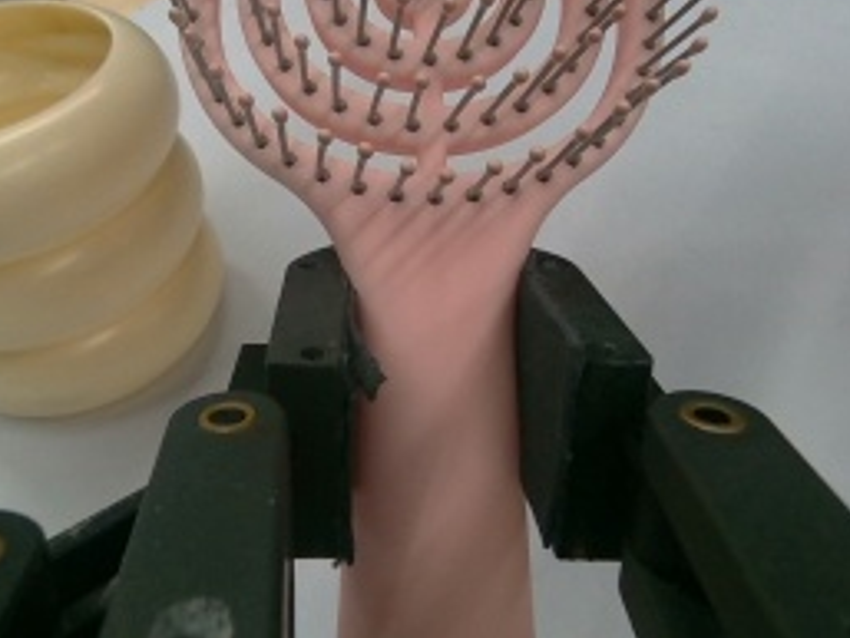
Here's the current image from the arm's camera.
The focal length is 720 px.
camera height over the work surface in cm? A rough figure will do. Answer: The camera is at 19 cm.
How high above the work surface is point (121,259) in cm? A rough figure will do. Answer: It's 6 cm up.
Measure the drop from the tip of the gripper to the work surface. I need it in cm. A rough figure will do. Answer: The tips are 11 cm up.
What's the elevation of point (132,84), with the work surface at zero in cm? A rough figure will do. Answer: It's 10 cm up.
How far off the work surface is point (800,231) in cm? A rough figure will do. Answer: Its height is 0 cm.
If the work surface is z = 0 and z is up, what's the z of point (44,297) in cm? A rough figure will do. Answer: Its height is 6 cm.
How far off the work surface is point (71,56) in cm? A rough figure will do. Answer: It's 9 cm up.
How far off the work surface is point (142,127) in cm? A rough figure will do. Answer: Its height is 9 cm.
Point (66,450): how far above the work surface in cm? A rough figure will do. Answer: It's 0 cm up.
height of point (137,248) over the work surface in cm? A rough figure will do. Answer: It's 6 cm up.
